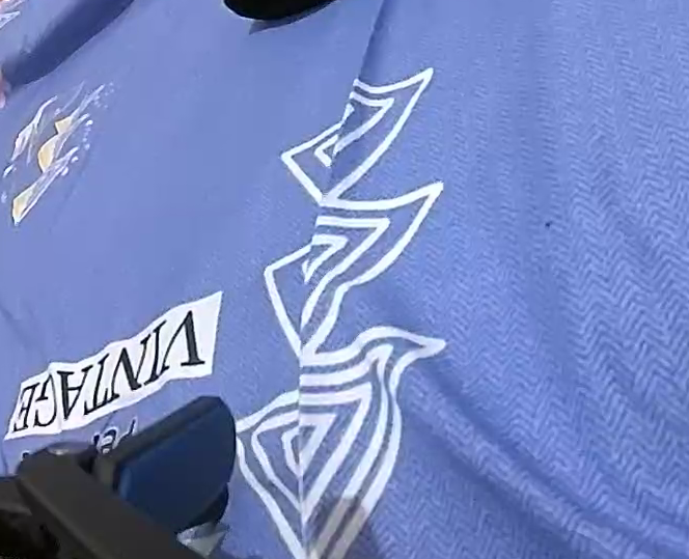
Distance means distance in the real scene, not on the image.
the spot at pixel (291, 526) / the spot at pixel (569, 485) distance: 8.2 cm
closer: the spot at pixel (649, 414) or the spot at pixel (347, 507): the spot at pixel (649, 414)
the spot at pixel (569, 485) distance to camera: 14.5 cm
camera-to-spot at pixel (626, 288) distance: 16.2 cm
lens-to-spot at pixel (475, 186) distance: 21.9 cm
